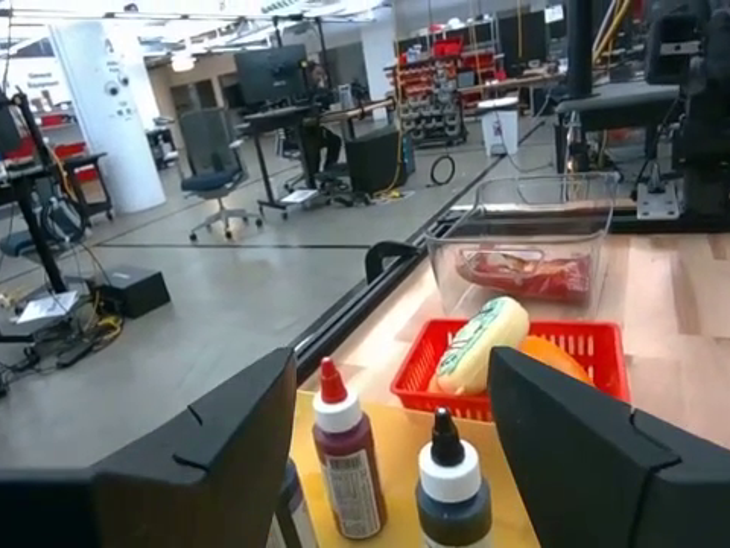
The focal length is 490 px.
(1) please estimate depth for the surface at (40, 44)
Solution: 5.313 m
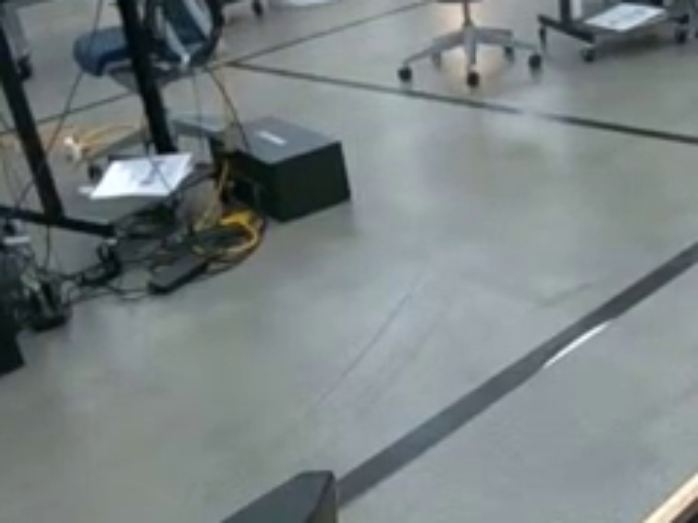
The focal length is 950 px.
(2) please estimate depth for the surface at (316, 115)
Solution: 4.164 m
